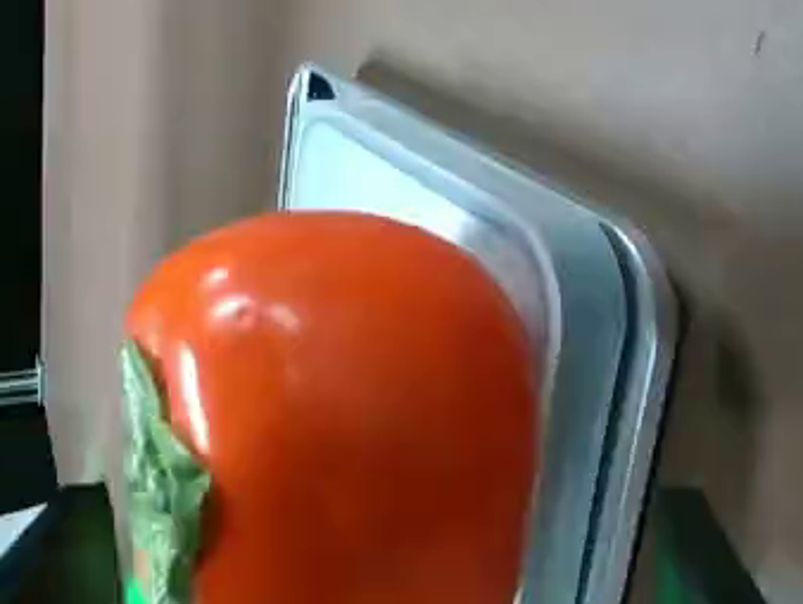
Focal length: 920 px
**Question:** How far must you still advance to be level with the scale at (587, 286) in cm?
**Answer:** 1.4cm.

**Question:** How much up-down offset separates the scale from the TCP's approach line in the tool frame in cm?
**Answer:** Up: 3.3cm.

**Question:** Which way and how far, horizontally and vertically, to line the fingers up with the orange-red tomato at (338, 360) in cm?
**Answer:** Left: 0.6cm, up: 3.0cm.

**Question:** Need to know: does aligning with the scale require a leftward move of the jaws?
**Answer:** Nope.

